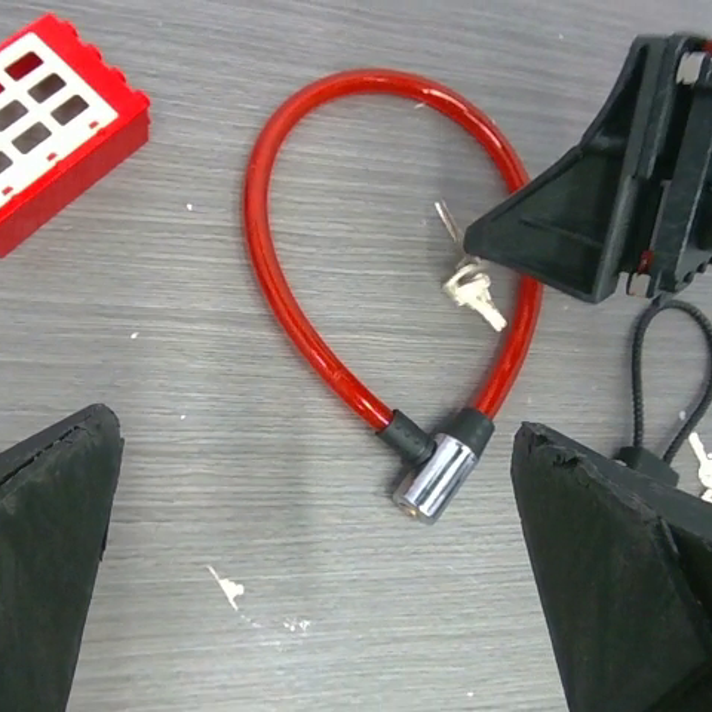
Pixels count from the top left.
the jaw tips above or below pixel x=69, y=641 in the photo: above
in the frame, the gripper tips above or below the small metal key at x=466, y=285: below
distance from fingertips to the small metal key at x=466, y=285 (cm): 22.6
